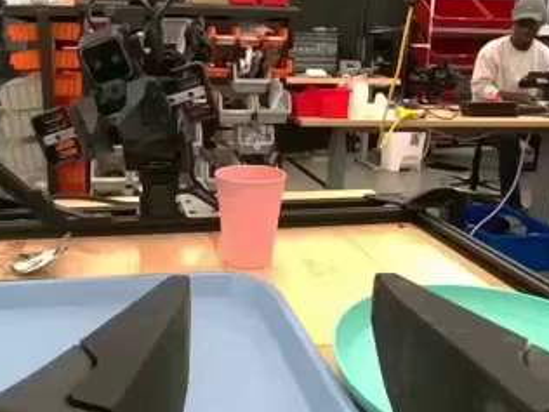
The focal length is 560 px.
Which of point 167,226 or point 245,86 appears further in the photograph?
point 245,86

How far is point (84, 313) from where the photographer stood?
1.694ft

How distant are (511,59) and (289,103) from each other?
5.290 feet

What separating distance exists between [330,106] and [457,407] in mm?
2374

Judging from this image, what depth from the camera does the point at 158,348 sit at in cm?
7.6

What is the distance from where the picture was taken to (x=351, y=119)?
2.382 m

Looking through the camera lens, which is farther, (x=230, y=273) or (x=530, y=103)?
(x=530, y=103)

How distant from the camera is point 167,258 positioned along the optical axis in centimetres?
66.4

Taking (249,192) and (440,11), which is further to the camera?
(440,11)

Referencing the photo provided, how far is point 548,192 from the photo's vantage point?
3.035 metres

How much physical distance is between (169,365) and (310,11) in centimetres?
455.1

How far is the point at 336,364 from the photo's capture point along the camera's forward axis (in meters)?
0.463

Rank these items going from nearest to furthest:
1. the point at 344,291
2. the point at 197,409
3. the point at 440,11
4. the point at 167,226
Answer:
the point at 197,409 < the point at 344,291 < the point at 167,226 < the point at 440,11

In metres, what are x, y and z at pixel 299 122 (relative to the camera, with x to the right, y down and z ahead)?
(0.097, -0.342, 2.324)

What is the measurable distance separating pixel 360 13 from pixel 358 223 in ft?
13.105

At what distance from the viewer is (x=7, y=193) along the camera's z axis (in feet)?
2.258

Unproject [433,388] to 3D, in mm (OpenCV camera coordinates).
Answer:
(23, 26, 84)

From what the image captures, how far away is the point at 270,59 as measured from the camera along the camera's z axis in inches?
91.55

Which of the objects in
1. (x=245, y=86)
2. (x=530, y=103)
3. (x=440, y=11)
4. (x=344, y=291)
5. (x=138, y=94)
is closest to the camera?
(x=138, y=94)

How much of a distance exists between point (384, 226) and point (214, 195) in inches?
9.61

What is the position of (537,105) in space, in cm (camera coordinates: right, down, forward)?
(132.7, -51.3, 296.4)

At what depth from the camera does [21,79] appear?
7.657 ft

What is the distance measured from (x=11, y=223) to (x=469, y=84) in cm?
272.1
